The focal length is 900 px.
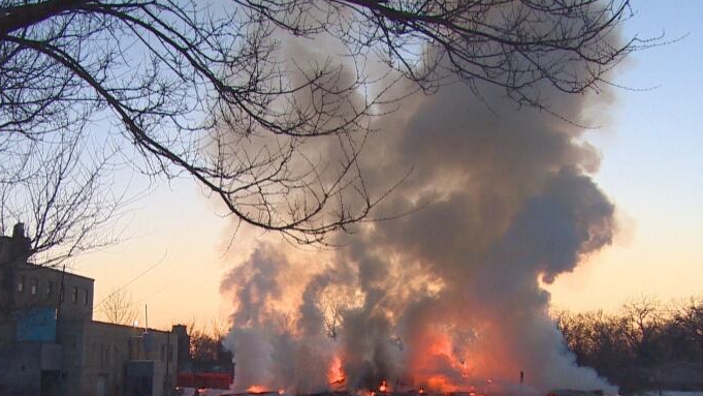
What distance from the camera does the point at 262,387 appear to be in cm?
6387

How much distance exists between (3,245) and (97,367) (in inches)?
1805

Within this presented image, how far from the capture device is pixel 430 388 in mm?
60550

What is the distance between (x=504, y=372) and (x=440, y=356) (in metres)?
4.49

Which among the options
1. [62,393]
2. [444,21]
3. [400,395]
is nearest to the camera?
[444,21]

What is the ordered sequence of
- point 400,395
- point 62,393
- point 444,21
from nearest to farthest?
point 444,21 → point 62,393 → point 400,395

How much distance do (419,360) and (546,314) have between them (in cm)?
936

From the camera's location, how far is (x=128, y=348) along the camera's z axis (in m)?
56.8

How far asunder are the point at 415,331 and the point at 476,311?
177 inches

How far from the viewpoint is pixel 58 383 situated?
49.4 m

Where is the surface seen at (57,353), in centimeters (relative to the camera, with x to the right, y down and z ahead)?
(-1598, 841, 4911)

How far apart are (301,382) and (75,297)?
18318mm

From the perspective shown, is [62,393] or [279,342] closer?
[62,393]

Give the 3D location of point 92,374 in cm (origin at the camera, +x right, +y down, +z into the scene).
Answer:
(-1460, 995, 5094)

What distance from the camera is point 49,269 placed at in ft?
28.4

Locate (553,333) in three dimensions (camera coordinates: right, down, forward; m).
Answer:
(14.10, 9.42, 62.66)

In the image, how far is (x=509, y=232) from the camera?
196 feet

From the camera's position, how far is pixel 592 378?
60.7 m

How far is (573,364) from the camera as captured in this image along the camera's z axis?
2478 inches

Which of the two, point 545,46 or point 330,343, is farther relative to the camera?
point 330,343

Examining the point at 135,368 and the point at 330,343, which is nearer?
the point at 135,368

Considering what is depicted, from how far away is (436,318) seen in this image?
61.8 m

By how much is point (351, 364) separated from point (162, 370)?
14.0 meters
